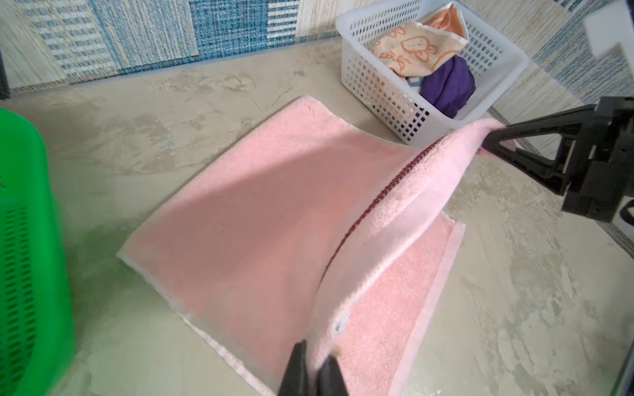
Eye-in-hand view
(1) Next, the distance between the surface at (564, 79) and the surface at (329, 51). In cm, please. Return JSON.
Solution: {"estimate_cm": 47}
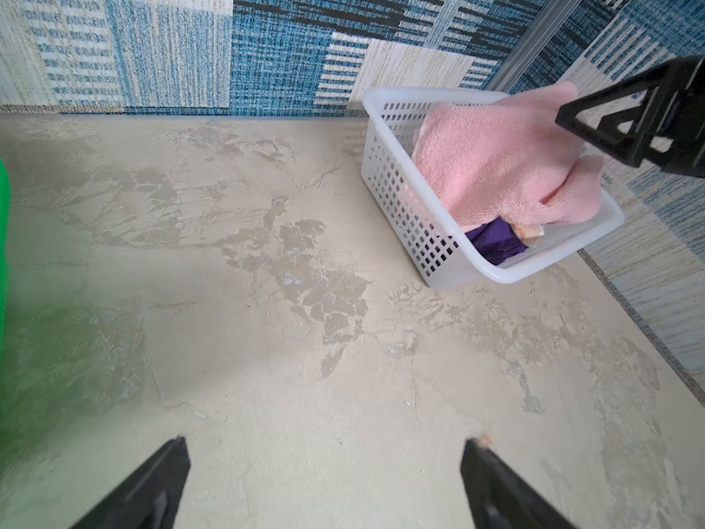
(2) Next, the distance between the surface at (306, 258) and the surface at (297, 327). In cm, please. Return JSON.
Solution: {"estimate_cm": 8}
